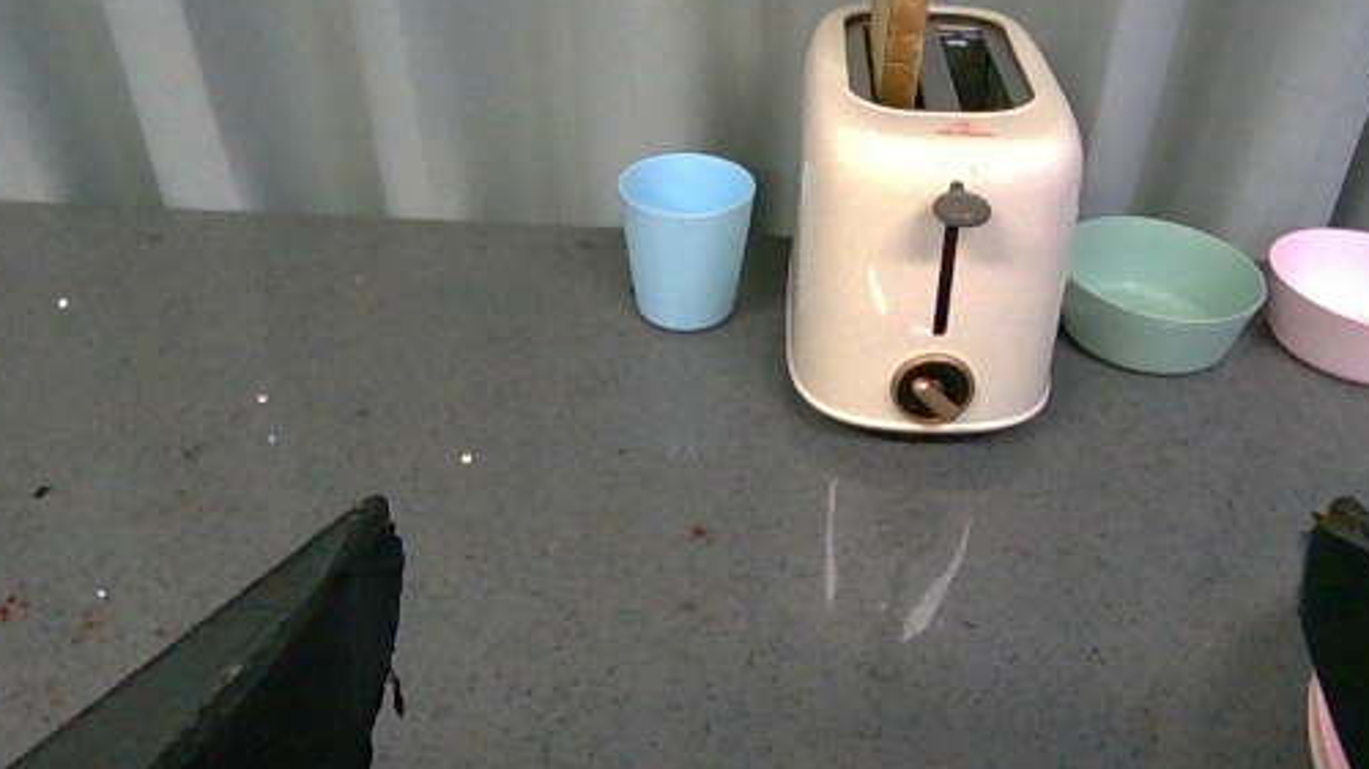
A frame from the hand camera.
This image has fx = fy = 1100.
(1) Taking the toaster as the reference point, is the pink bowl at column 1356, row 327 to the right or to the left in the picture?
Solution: Right
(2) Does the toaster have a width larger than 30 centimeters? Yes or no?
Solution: No
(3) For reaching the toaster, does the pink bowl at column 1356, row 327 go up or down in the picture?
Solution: Up
